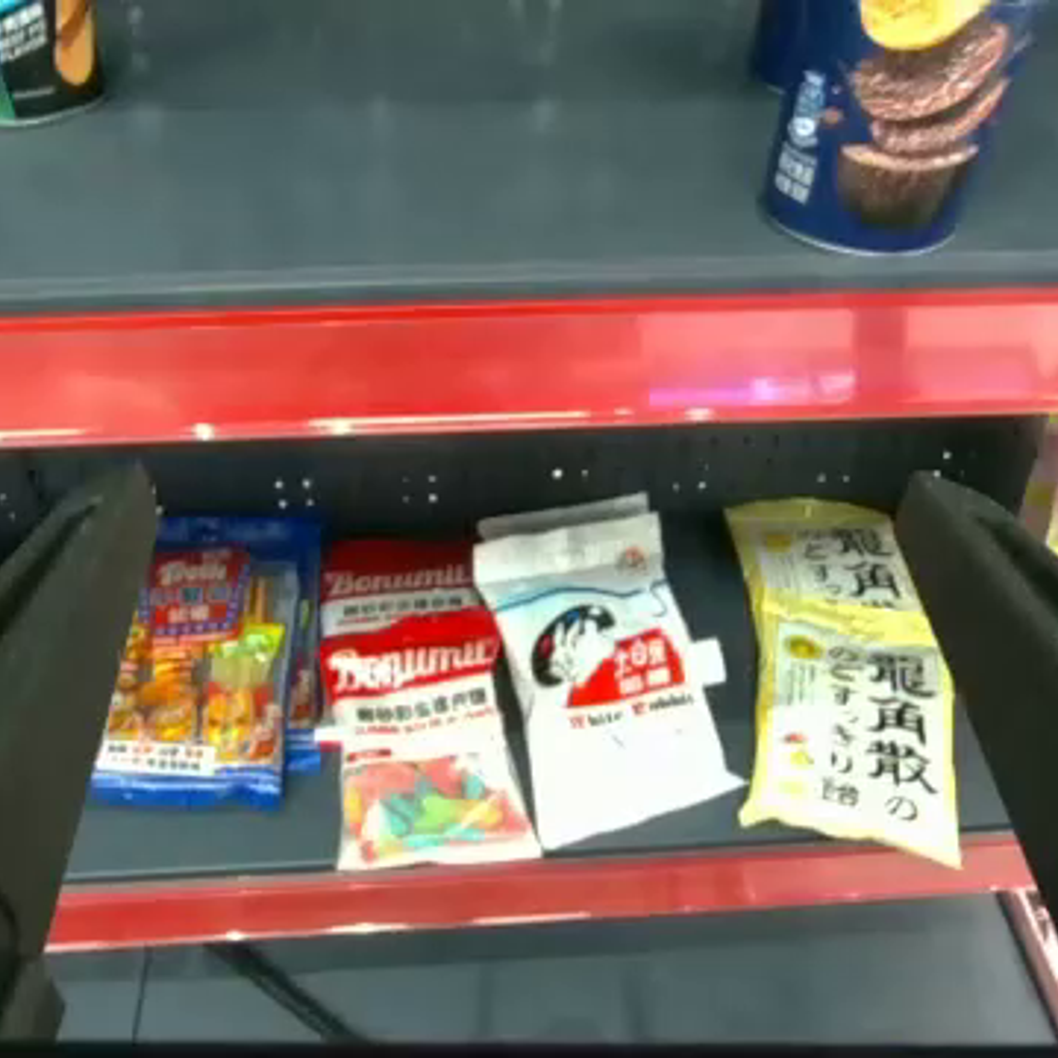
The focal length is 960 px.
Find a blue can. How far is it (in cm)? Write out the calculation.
Pixel: (903, 69)
Opposite edges: (783, 103), (990, 132)
Apparent size = √((990 - 783)² + (132 - 103)²) = 209 px
True size ≈ 6.0 cm
Distance = focal length · true size / apparent size = 960 · 6.0 / 209 = 27.6 cm
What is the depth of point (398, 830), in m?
0.60
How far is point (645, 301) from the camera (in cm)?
29.4
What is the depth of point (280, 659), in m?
0.66
